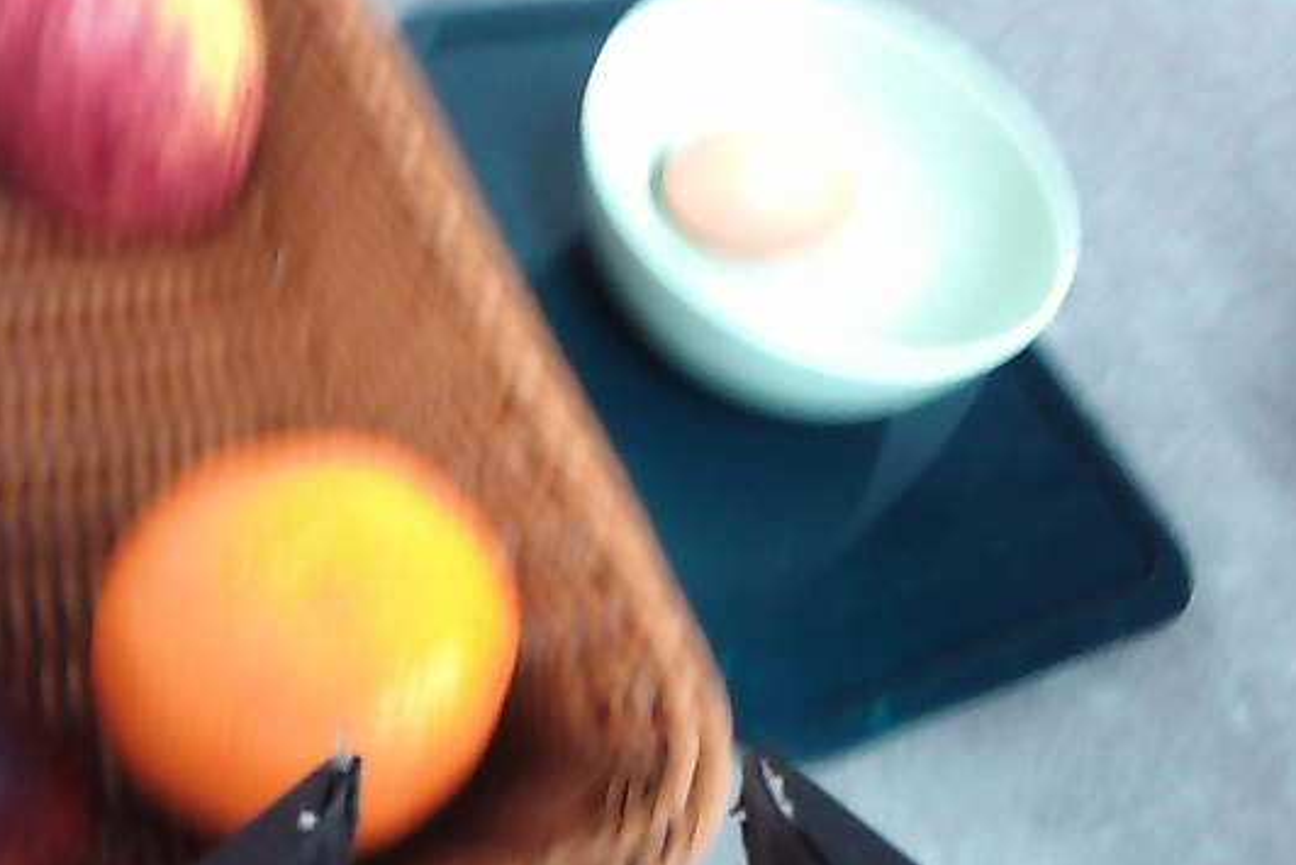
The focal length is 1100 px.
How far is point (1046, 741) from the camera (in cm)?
29.8
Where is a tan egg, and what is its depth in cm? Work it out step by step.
Location: (751, 191)
Edge pixels: (756, 127), (756, 257)
Span in pixels = 257 - 127 = 130 px
Physical span ≈ 4.1 cm
Distance from the camera = focal length · physical span / span in pixels = 1100 · 4.1 / 130 = 34.7 cm
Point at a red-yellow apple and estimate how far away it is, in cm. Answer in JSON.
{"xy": [101, 57], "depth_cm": 23.0}
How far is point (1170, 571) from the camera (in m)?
0.331
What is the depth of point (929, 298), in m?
0.331
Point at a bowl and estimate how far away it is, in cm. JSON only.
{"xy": [946, 271], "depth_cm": 33.3}
